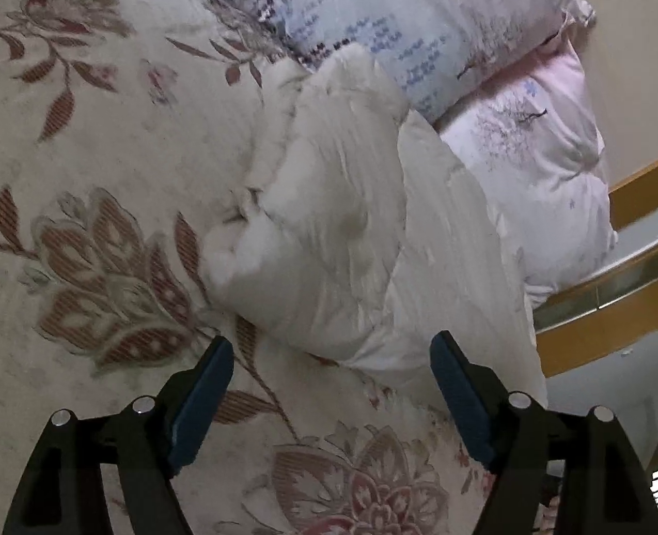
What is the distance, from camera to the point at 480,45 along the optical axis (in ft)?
0.92

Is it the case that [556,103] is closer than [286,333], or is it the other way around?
[286,333]

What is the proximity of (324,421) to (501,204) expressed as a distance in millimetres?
402

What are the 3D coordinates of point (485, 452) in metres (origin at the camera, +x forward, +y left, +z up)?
(0.063, -0.039, -0.047)

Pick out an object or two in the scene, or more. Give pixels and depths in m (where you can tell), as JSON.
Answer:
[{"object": "bed", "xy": [77, 167], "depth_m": 0.105}, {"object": "wooden shelf", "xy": [645, 281]}, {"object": "pillow", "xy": [387, 2], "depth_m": 0.247}, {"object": "folded puffer jacket", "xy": [351, 240]}]

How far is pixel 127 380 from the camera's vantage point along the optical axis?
0.323 feet

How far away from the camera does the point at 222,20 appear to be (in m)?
0.23

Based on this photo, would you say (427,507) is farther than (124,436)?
Yes

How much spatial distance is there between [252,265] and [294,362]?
6.3 centimetres

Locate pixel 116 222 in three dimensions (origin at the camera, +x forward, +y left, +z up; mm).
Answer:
(116, 93, 19)

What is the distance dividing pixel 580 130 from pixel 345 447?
0.52 metres

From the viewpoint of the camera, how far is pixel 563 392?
5.377 feet

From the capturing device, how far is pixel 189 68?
0.18 m

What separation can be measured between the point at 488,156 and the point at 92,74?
0.44 m

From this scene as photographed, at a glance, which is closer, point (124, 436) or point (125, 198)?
point (124, 436)

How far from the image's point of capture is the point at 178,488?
94 millimetres

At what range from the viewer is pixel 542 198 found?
0.41 m

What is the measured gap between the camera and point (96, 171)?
11.3cm
